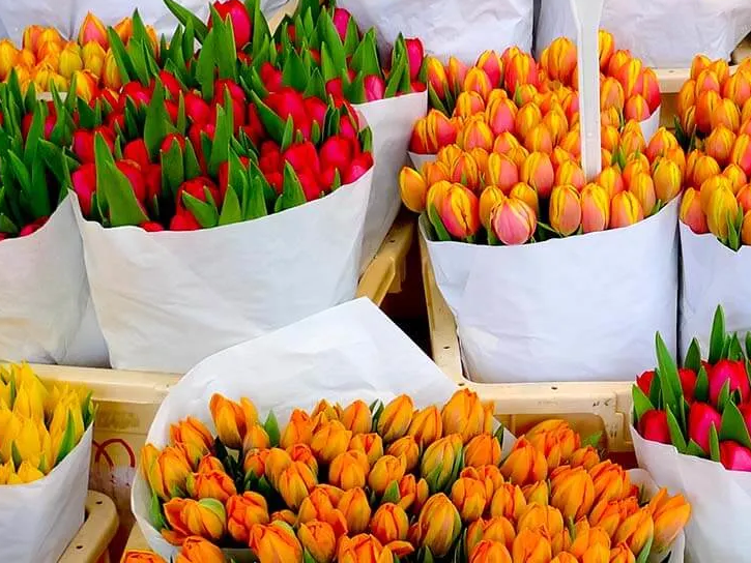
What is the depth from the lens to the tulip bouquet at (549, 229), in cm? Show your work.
Edges: (560, 38), (558, 381)
Real span across the line of sight ≈ 35.3 cm
Apparent span = √((560 − 558)² + (381 − 38)²) = 343 px
Focal length ≈ 1210 px
Distance = focal length × real span ÷ apparent span = 1210 × 35.3 ÷ 343 = 124.5 cm
